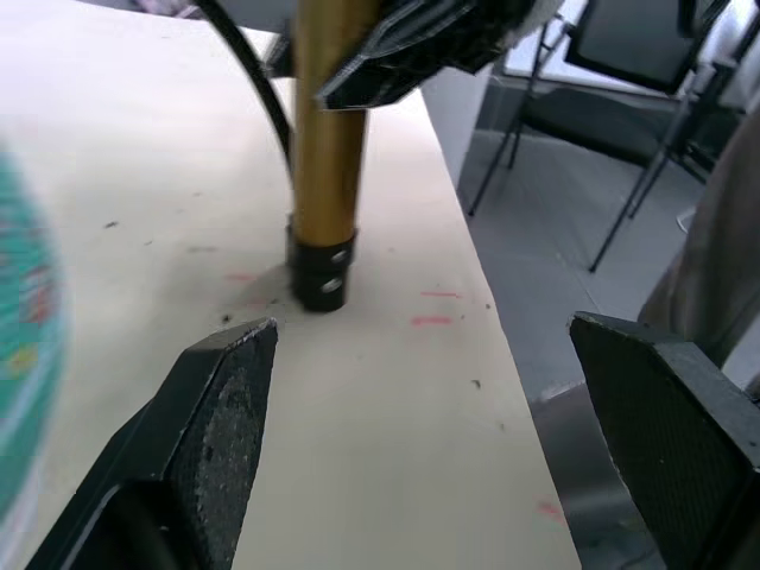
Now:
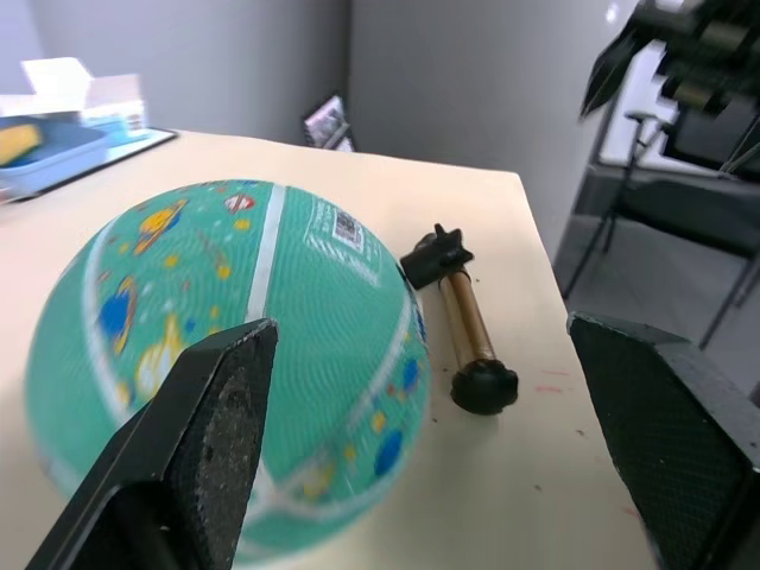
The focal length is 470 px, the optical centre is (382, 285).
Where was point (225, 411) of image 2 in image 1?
on the gripper
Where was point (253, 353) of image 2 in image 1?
on the gripper
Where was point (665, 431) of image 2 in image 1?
on the gripper
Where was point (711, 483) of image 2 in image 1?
on the gripper
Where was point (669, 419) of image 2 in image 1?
on the gripper
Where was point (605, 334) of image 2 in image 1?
on the gripper
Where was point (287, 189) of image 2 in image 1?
out of view
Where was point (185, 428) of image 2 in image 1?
on the gripper
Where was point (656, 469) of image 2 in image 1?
on the gripper
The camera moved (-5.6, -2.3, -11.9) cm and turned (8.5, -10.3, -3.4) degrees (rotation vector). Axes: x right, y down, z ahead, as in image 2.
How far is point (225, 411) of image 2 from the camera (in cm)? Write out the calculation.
Match in image 1: it moves with the camera, so can't triangulate
Depth by eye: about 7.1 cm
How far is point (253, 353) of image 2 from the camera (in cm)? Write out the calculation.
Match in image 1: it moves with the camera, so can't triangulate
Depth by eye: about 8.6 cm
